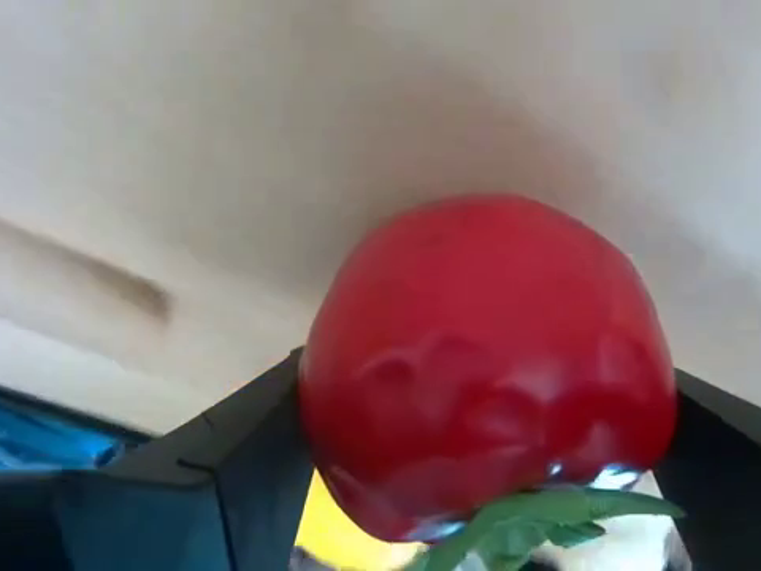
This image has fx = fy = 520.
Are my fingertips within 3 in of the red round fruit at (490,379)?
Yes.

